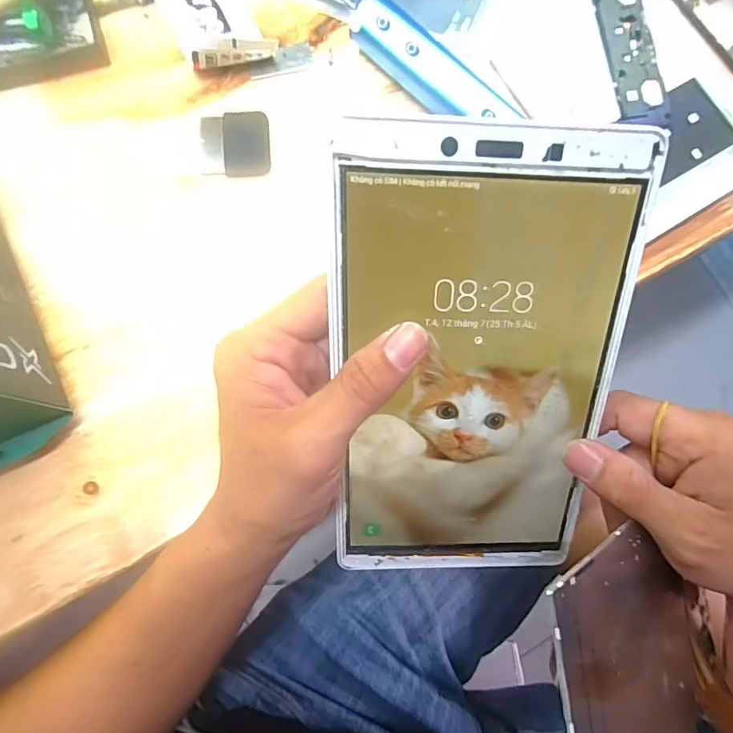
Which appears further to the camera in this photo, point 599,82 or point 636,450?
point 599,82

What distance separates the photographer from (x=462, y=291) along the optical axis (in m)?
0.189

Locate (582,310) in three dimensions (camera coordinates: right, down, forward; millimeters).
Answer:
(89, -23, 192)

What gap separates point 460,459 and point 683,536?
0.097 metres

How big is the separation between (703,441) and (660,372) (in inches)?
36.42

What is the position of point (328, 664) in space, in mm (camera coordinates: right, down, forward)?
(-28, 229, 365)

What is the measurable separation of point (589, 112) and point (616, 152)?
0.501ft

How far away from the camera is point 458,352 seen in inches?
7.81

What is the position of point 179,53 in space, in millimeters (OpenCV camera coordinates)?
(-106, -179, 302)

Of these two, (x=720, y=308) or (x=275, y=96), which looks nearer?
(x=275, y=96)

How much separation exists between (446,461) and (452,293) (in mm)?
79

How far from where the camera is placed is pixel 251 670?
0.366 meters

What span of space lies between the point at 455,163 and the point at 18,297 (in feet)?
0.716

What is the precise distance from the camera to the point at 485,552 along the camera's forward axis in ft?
0.805

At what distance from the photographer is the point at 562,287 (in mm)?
188

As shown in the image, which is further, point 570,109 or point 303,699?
point 303,699

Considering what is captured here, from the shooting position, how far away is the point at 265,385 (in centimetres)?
18.9

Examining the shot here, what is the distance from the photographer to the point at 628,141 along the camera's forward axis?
166 mm

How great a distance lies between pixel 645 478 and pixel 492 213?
0.128 m

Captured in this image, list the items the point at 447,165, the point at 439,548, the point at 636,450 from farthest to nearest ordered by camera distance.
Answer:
the point at 439,548
the point at 636,450
the point at 447,165

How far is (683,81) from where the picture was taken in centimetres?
29.3

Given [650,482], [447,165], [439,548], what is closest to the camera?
[447,165]

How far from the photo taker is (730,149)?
0.281 m
